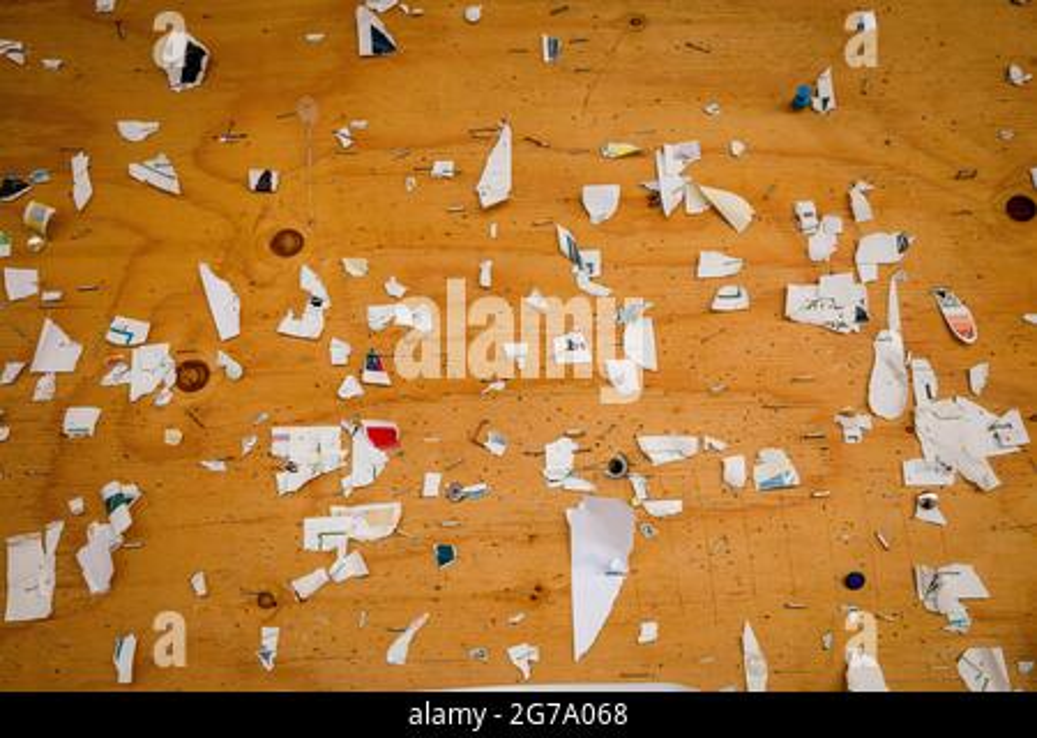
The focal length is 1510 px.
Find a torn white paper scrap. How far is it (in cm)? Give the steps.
Position in the image: (598, 563)
Edges: (577, 660), (607, 499)
Size in the image = √((607 - 577)² + (660 - 499)²) = 164 px
True size ≈ 9.5 cm
Distance = focal length × true size / size in the image = 1510 × 9.5 / 164 = 87.5 cm
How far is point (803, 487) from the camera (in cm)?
88.4
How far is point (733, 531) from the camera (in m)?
0.88
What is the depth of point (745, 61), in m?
0.93
